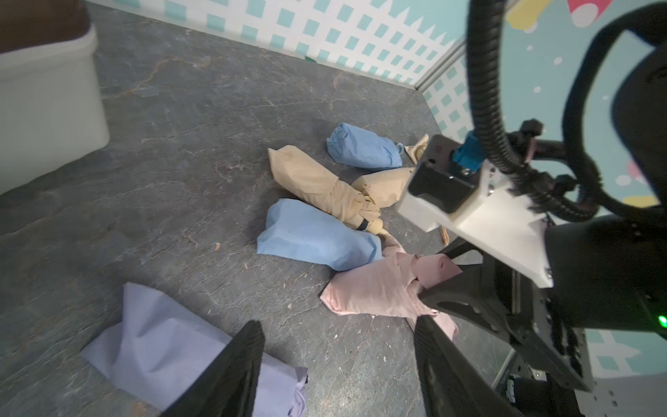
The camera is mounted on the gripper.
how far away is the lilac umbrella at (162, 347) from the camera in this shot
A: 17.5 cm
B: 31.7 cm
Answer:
A
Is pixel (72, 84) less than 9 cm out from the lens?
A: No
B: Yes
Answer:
A
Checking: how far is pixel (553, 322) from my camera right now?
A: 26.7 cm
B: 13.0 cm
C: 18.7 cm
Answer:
B
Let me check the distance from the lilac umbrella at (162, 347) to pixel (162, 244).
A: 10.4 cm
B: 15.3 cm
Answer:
A
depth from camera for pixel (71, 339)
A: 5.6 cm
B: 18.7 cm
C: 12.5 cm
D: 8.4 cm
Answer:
B
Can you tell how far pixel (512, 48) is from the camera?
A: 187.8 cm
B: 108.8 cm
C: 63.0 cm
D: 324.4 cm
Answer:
C
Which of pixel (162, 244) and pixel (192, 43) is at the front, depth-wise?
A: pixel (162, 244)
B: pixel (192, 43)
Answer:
A
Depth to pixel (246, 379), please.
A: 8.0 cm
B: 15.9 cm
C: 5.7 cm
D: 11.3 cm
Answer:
A
